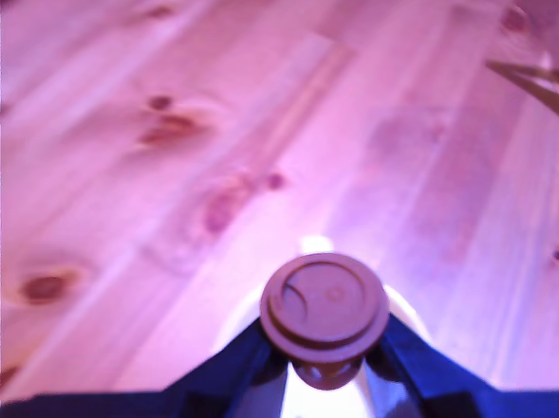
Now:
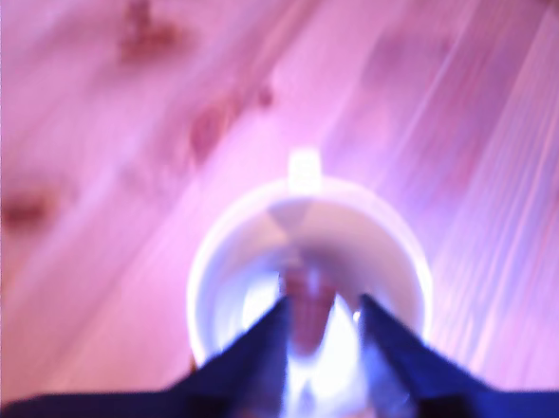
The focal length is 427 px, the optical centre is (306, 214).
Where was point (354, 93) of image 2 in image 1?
[356, 175]
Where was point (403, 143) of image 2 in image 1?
[403, 221]
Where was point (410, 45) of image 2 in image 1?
[405, 131]
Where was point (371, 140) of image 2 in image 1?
[373, 218]
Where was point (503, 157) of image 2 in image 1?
[496, 233]
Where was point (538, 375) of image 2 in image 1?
out of view
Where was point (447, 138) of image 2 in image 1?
[443, 216]
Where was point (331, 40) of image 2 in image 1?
[334, 127]
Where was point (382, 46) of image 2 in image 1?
[380, 133]
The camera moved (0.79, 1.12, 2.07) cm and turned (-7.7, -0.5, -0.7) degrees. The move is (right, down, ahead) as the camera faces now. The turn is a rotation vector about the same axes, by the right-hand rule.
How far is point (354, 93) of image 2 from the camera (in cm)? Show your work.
In image 1: (356, 175)
Lens distortion: small
Corrected for the turn = (356, 175) rotated by (7.7, 0.5, 0.7) degrees = (362, 117)
Shift in y = 117 - 93 = 24 px
Pixels from centre = 117 - 214 = -97 px
Depth = (focal length * move down - pixels from centre * move ahead) / shift = (427 * 1.12 - (-97) * 2.07) / 24 = (478.24 - (-200.79)) / 24 = 679.03 / 24 = 28.3 cm
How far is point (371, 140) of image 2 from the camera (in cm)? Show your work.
In image 1: (373, 218)
Lens distortion: small
Corrected for the turn = (373, 218) rotated by (7.7, 0.5, 0.7) degrees = (378, 161)
Shift in y = 161 - 140 = 21 px
Pixels from centre = 161 - 214 = -53 px
Depth = (focal length * move down - pixels from centre * move ahead) / shift = (427 * 1.12 - (-53) * 2.07) / 21 = (478.24 - (-109.71)) / 21 = 587.95 / 21 = 28.0 cm
